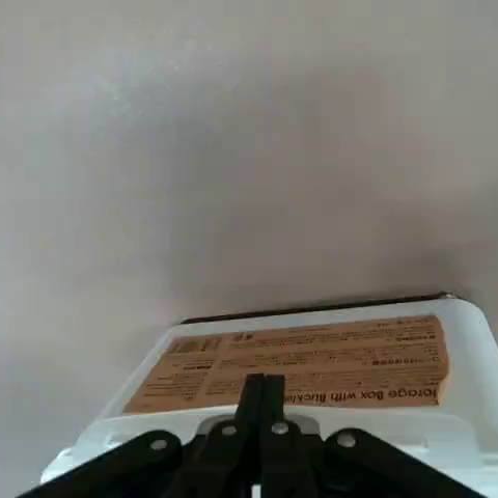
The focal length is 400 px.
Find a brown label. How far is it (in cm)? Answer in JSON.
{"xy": [369, 363], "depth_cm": 18.2}
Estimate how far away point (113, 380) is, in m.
0.313
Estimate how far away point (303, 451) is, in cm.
9.7
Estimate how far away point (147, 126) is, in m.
0.208
